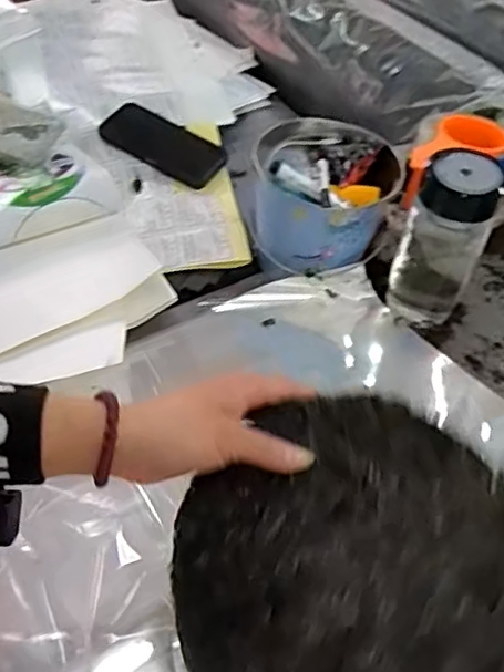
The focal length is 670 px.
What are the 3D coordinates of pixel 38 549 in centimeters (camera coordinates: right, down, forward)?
(-18.2, 18.2, 55.8)

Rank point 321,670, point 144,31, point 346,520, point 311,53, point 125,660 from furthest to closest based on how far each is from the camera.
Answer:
point 144,31
point 311,53
point 125,660
point 346,520
point 321,670

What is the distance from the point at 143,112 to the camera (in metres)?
0.908

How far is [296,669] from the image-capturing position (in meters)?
0.361

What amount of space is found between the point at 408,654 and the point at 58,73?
0.871 metres

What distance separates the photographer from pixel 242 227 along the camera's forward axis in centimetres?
80.1

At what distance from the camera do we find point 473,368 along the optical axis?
2.307 ft

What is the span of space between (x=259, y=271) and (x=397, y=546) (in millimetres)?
424

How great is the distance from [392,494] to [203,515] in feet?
0.383

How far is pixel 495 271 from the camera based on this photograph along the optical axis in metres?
0.800

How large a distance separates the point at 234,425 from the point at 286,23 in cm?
80.7

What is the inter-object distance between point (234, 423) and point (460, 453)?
5.61 inches

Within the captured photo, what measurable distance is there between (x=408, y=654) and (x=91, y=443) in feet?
0.671

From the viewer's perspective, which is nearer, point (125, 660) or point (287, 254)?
point (125, 660)

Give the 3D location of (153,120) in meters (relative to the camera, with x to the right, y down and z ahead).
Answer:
(-0.136, -0.295, 0.902)

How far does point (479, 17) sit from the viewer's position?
3.359 ft

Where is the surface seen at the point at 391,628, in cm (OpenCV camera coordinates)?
(7.4, 15.8, 37.0)

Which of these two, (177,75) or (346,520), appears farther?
(177,75)

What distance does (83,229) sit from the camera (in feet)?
2.573

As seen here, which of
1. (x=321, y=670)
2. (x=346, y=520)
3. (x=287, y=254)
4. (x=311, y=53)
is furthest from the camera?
(x=311, y=53)

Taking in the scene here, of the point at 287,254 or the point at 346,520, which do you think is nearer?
the point at 346,520

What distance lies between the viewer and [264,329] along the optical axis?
0.717 m

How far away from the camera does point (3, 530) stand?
41.5 centimetres
